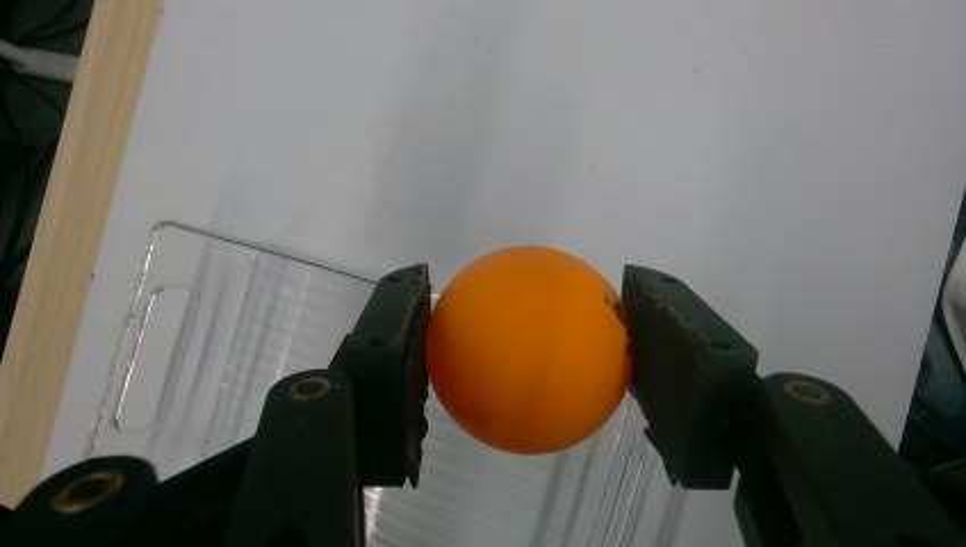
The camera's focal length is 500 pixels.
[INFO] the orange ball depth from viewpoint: 7.5 centimetres.
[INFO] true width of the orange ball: 3.3 centimetres.
